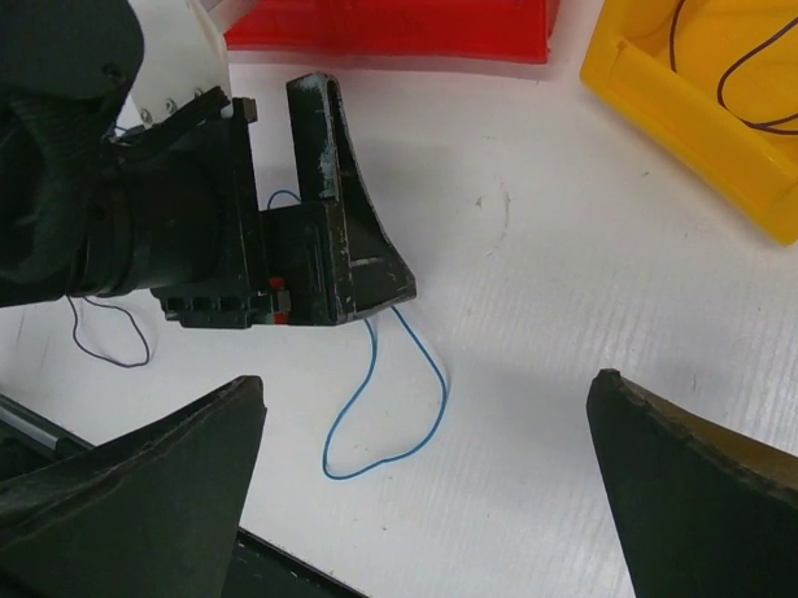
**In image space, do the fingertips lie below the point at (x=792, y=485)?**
no

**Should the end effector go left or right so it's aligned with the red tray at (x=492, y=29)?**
right

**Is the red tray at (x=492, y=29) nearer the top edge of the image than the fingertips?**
yes

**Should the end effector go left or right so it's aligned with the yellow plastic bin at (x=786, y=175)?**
right

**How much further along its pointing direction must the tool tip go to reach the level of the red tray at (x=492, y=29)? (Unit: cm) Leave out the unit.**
19.7

